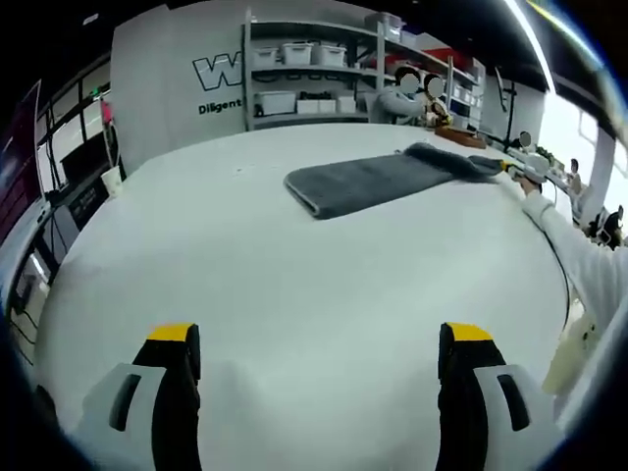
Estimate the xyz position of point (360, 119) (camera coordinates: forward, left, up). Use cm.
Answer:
(258.0, -61.5, 163.8)

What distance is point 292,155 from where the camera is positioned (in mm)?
511

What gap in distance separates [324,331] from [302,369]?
3.6 centimetres

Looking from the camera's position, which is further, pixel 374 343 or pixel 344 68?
pixel 344 68

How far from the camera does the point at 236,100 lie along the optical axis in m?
1.999

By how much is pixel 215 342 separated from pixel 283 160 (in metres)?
0.436

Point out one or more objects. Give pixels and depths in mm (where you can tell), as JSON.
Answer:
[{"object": "grey folded towel", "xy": [364, 182], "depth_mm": 344}, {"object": "white sleeve", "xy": [579, 255]}, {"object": "white table", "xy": [294, 294], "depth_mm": 181}]

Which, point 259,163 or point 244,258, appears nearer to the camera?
point 244,258

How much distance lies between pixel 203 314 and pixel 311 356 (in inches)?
4.06

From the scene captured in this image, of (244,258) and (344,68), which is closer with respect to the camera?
(244,258)

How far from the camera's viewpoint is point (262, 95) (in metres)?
1.784

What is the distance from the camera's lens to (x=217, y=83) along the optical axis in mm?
1763

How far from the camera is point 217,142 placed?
76.0 cm

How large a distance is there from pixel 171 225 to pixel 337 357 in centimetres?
30.3

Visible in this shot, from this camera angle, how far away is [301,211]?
0.955 feet

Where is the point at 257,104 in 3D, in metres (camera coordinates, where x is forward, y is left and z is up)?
(1.933, 0.666, 1.460)

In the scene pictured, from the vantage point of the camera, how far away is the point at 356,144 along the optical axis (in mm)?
613

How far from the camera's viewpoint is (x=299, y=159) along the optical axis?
484mm
